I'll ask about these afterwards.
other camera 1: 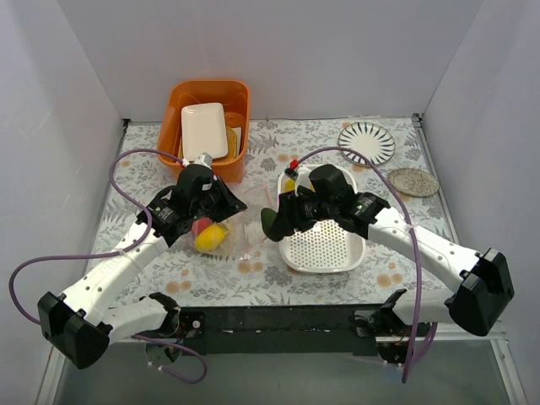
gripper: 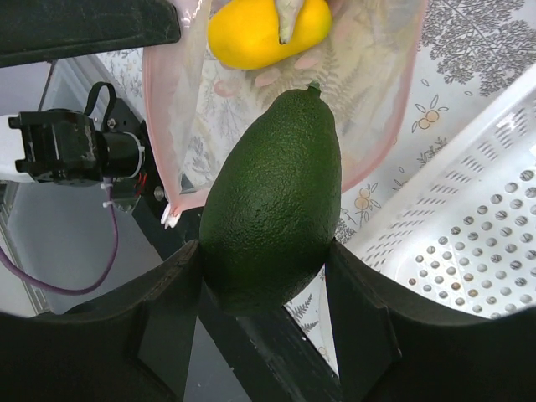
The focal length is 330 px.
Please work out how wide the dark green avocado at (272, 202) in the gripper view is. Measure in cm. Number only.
5.1
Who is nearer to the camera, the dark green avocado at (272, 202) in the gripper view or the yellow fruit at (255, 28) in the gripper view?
dark green avocado
